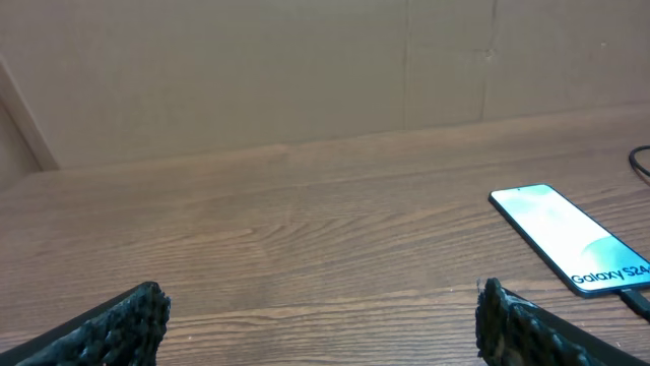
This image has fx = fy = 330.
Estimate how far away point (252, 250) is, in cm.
37.2
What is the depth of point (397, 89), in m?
0.591
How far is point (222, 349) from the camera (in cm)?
27.0
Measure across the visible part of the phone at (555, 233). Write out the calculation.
True size ≈ 15.5 cm
Edge pixels: (500, 190), (626, 288)
Size in the image = √((626 - 500)² + (288 - 190)²) = 160 px
